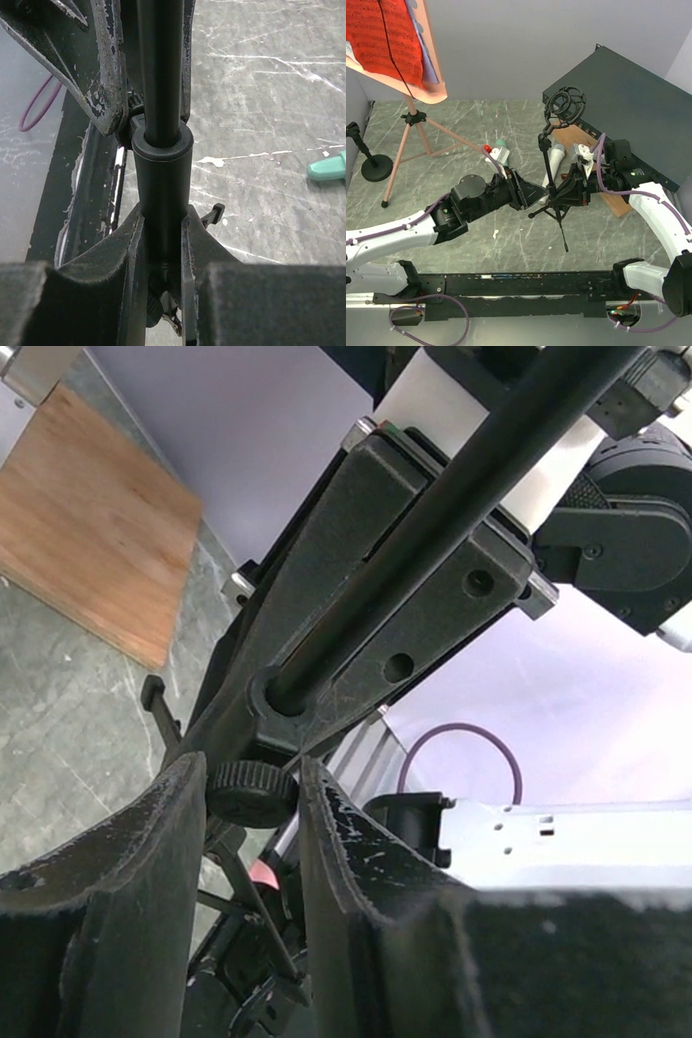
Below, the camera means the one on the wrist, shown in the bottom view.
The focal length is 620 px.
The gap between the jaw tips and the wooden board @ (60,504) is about 0.404 m.
